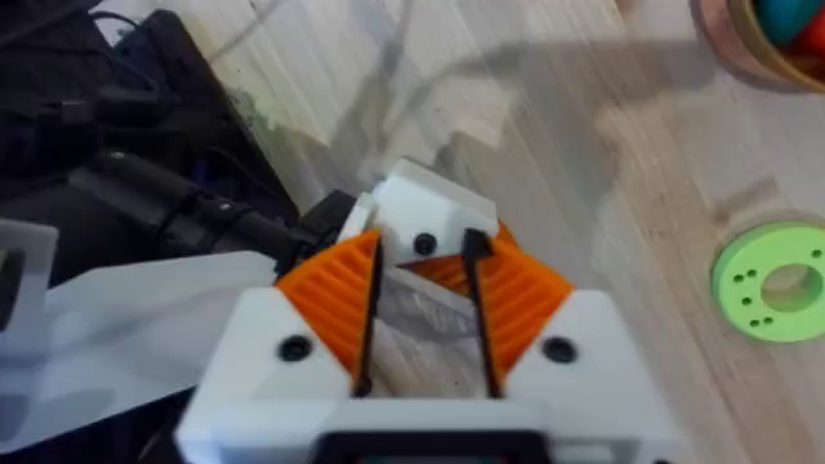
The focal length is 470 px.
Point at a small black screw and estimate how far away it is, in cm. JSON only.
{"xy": [297, 347], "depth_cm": 12.1}
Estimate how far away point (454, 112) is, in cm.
35.6
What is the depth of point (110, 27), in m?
0.393
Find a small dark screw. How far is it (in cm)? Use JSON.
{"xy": [426, 244], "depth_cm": 20.2}
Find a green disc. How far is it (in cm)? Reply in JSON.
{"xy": [771, 304], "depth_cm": 33.7}
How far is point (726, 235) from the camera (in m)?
0.342
